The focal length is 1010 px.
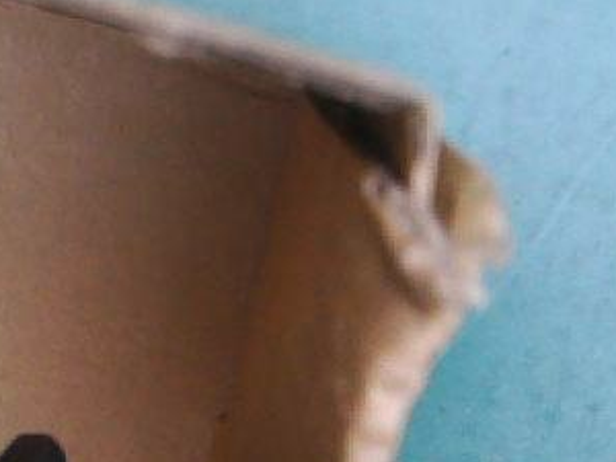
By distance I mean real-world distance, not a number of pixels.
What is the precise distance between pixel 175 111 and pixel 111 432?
0.058 m

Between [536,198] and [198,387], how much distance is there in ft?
0.213

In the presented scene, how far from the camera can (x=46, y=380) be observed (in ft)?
0.572

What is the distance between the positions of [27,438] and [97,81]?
6.8 cm

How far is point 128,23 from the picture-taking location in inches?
6.40

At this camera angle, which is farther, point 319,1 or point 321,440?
point 319,1

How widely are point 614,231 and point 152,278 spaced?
0.251 feet

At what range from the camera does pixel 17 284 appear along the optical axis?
6.73 inches

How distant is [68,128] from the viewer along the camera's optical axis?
163 mm

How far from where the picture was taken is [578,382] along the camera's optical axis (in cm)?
17.9

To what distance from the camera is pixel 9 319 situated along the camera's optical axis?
0.172 m

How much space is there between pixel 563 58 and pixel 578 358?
5.0 centimetres

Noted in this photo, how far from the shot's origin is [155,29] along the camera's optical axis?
163mm

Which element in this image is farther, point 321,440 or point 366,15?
point 366,15

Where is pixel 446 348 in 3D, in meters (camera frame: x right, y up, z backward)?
(0.023, -0.020, -0.176)

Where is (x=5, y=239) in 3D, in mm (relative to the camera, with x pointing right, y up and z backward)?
(-52, -1, -169)

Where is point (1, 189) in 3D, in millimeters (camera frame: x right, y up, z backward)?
(-52, 7, -167)

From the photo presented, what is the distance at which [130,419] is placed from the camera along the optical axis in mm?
176

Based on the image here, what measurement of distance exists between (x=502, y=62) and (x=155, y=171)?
59 millimetres

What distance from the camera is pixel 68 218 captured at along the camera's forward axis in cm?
16.8
